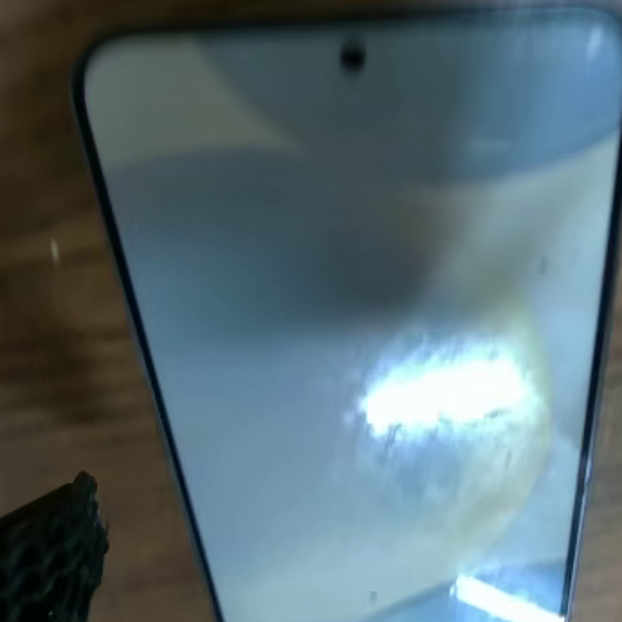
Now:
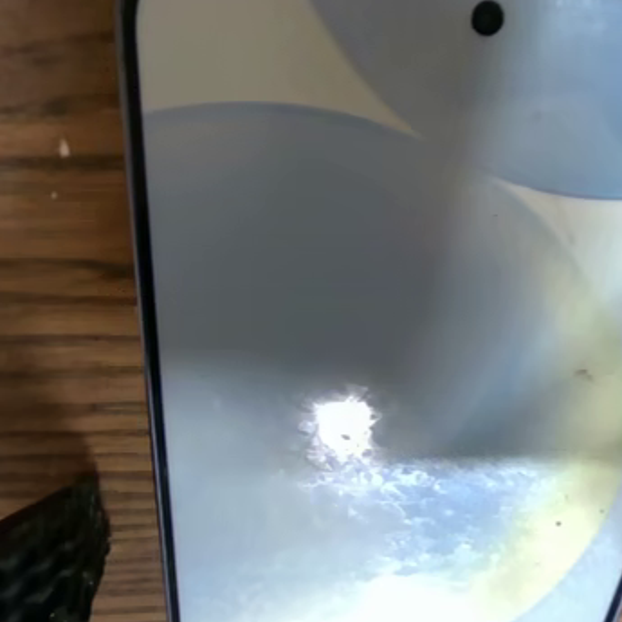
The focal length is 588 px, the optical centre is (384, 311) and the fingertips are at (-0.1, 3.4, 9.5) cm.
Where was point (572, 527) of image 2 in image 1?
[521, 457]
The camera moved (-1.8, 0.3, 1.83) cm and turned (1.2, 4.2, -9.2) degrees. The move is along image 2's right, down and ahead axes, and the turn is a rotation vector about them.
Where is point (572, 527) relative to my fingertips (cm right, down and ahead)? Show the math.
Match in image 1: (521, 457)
Lens distortion: small
With the camera's turn undone = (521, 457) rotated by (-1.2, -4.2, 9.2) degrees = (451, 485)
Shift in x = 451 − 572 = -121 px
Pixels from centre = 451 − 384 = 67 px
Depth = (focal length × move right − pixels from centre × move ahead) / shift = (588 × (-1.8) − 67 × 1.83) / (-121) = (-1058.4 − 122.61) / (-121) = -1181.01 / (-121) = 9.8 cm
Right of the camera = (x − centre x) × depth / focal length = (572 − 384) × 9.8 / 588 = 3.1 cm
Down from the camera = (y − centre y) × depth / focal length = (527 − 311) × 9.8 / 588 = 3.6 cm
Offset = (right, down, depth) − fingertips = (3.1, 3.6, 9.8) − (-0.1, 3.4, 9.5) = (3.2, 0.2, 0.3) cm
Is that point where the fingertips would close? maybe
